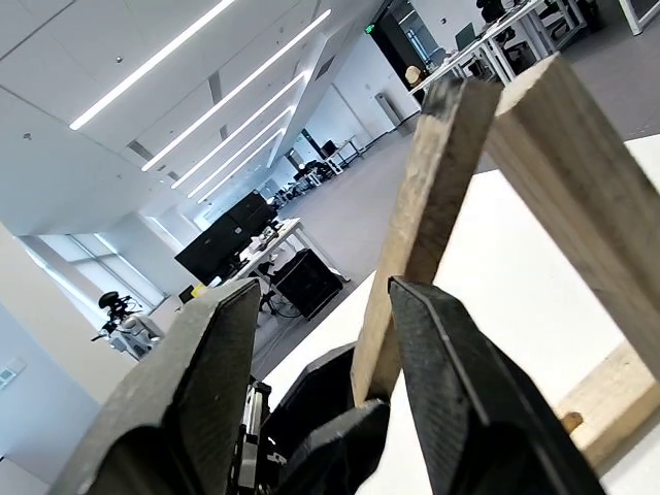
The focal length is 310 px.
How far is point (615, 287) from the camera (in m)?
0.10
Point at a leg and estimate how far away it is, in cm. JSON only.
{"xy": [419, 228], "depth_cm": 9.2}
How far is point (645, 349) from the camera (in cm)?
11.2
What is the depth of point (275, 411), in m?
0.17
